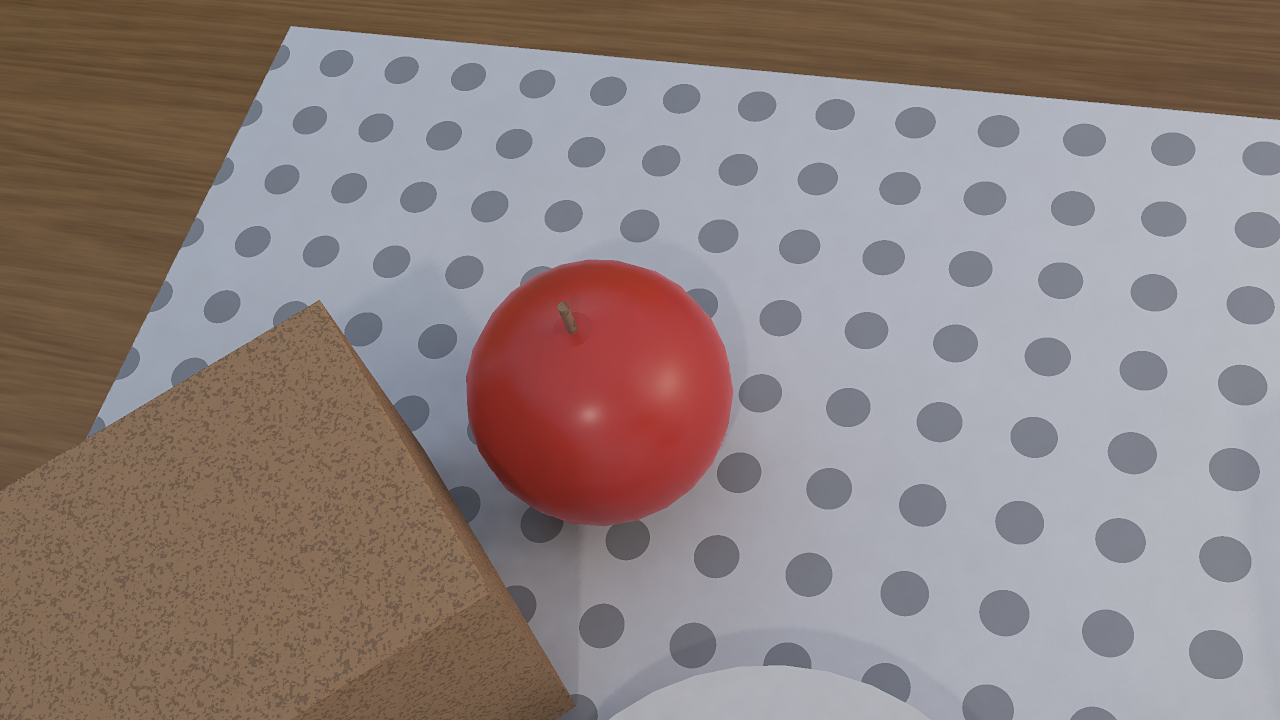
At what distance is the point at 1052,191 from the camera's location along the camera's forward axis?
40.2cm

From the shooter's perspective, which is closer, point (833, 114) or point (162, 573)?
point (162, 573)

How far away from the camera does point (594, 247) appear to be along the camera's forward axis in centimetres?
42.1

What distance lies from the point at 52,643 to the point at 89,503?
0.103 ft

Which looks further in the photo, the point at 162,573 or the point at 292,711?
the point at 162,573

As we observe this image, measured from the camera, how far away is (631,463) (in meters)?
0.33

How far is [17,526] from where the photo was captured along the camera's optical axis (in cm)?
31.4

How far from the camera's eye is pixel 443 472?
39.3cm

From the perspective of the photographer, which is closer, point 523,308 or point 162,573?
point 162,573

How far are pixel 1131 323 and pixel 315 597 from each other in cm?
22.0

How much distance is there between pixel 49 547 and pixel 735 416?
17.2cm

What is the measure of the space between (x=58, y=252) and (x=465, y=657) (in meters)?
1.39

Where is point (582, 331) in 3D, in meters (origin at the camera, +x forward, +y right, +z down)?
(0.334, -0.013, -0.007)

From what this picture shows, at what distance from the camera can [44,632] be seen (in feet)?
0.98

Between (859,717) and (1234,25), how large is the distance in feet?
4.23

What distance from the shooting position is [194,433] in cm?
31.8

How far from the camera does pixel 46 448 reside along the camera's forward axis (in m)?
1.42

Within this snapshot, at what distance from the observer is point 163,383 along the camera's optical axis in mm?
425

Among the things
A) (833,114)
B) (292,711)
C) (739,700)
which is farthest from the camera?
(833,114)

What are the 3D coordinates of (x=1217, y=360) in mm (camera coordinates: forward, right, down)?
(368, 147, 0)

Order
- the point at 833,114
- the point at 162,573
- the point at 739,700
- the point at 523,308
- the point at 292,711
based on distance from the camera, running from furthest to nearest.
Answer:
1. the point at 833,114
2. the point at 523,308
3. the point at 739,700
4. the point at 162,573
5. the point at 292,711

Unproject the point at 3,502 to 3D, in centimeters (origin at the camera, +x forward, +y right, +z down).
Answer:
(31.8, -14.0, 3.1)
